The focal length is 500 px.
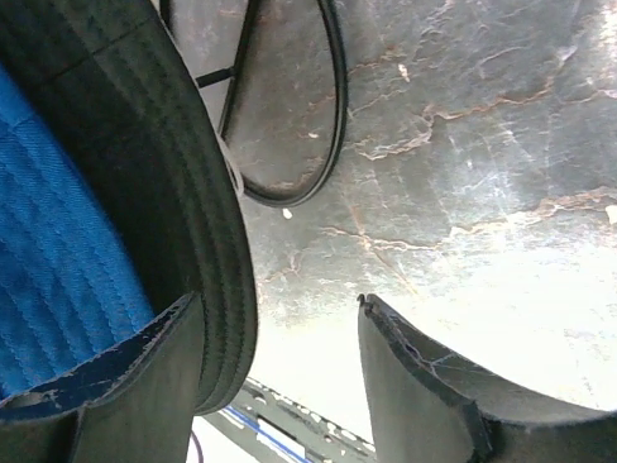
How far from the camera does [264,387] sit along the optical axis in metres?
0.393

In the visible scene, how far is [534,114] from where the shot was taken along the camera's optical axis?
0.145 meters

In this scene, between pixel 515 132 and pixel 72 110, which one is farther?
pixel 515 132

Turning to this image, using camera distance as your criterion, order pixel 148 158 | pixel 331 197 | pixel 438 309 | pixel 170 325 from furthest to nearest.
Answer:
pixel 331 197 > pixel 438 309 > pixel 148 158 > pixel 170 325

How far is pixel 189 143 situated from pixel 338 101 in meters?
0.084

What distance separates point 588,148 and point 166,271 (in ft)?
0.409

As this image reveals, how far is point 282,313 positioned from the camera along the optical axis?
31.5 cm

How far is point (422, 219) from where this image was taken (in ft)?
0.633

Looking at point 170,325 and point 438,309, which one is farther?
point 438,309

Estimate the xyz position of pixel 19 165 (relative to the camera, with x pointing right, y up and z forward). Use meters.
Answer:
(-0.077, 0.018, 0.128)

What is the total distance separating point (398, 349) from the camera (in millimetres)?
100

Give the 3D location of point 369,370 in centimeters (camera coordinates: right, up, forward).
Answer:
(1.6, -3.6, 12.8)

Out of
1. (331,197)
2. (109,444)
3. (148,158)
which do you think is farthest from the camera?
(331,197)

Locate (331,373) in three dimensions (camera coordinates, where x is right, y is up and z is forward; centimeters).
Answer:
(1.4, -8.7, 29.9)

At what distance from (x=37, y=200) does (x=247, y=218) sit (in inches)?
6.85

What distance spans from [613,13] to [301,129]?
0.130m

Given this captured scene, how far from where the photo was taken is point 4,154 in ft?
0.413

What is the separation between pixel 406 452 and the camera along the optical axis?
9.0 cm

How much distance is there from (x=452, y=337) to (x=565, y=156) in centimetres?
9.2

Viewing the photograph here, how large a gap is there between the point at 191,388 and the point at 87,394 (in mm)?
51

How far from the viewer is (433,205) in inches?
7.34

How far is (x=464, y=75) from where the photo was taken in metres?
0.157

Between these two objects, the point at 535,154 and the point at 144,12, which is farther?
the point at 535,154
